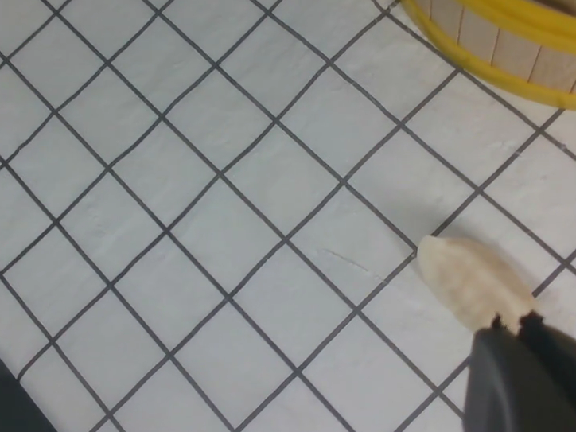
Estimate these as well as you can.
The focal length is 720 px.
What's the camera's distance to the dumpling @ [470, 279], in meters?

0.317 m

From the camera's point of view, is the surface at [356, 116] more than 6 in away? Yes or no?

yes

